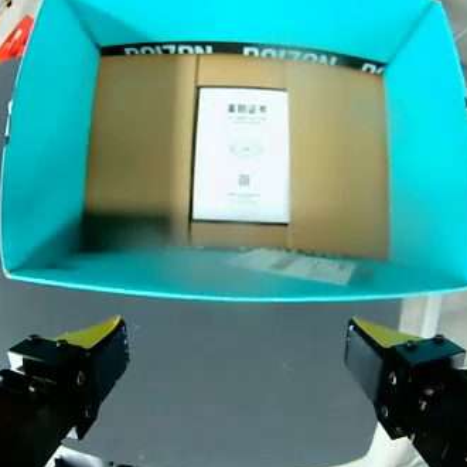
- the white label at (x=239, y=152) vs the teal shoebox at (x=40, y=137) farther: the white label
- breadth of the white label at (x=239, y=152): 112mm
